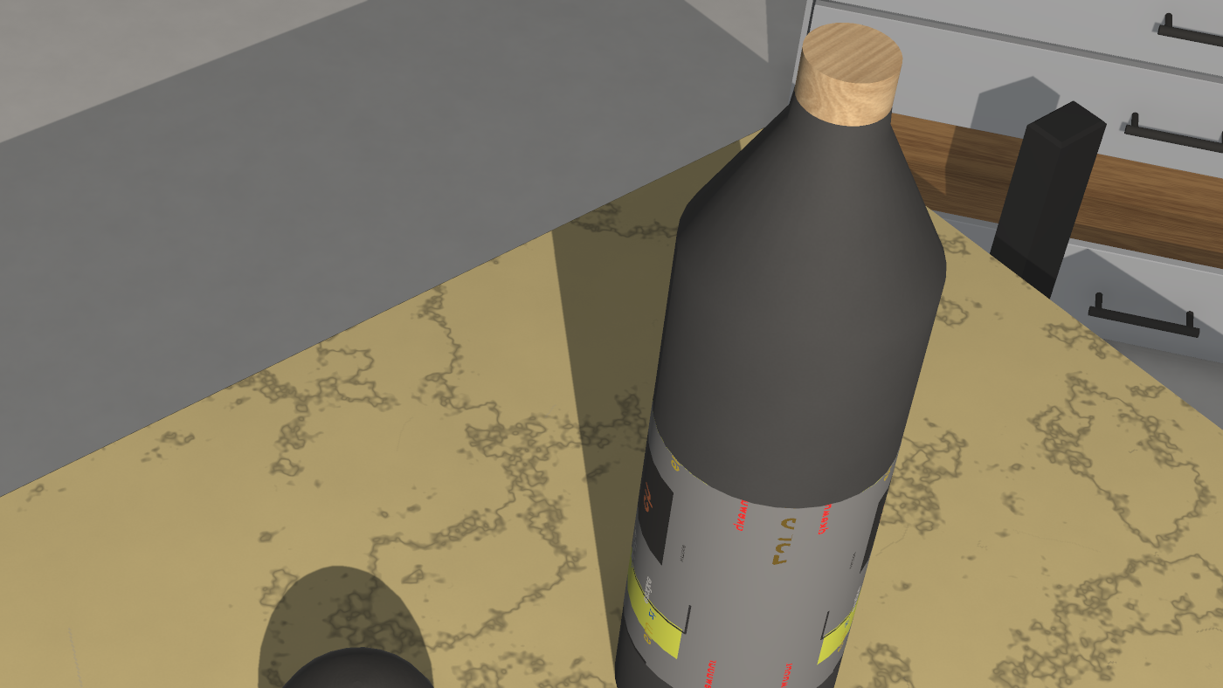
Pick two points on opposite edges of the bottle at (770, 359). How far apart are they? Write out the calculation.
True span ≈ 8.5 cm
Opposite edges: (660, 344), (917, 381)
Span in the image = √((917 − 660)² + (381 − 344)²) = 260 px
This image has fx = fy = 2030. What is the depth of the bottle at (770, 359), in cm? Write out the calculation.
Depth = focal length × true span ÷ span in the image = 2030 × 8.5 ÷ 260 = 66.4 cm
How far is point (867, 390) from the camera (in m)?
0.646
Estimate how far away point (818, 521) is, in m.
0.688
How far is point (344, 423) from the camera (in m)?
0.900
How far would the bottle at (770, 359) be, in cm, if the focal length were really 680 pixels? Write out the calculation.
Depth = focal length × true span ÷ span in the image = 680 × 8.5 ÷ 260 = 22.2 cm
